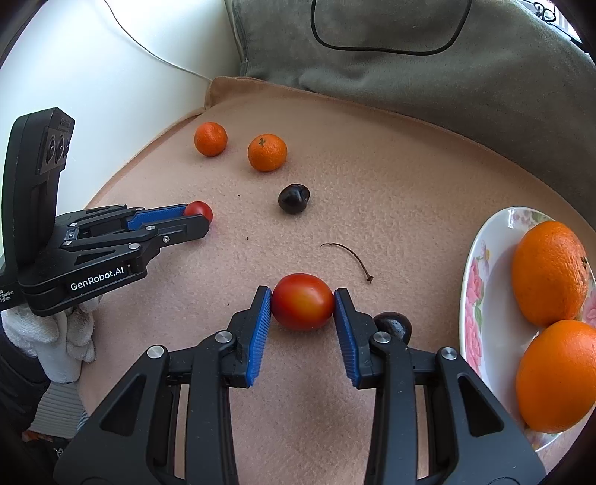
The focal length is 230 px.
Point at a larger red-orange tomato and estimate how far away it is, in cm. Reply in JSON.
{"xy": [302, 301], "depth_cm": 11.0}
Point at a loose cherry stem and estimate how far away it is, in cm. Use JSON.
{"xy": [354, 254], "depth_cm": 14.9}
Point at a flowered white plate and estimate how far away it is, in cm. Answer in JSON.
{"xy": [481, 299], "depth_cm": 9.9}
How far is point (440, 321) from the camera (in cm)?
11.4
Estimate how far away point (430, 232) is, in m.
0.149
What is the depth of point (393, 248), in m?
0.148
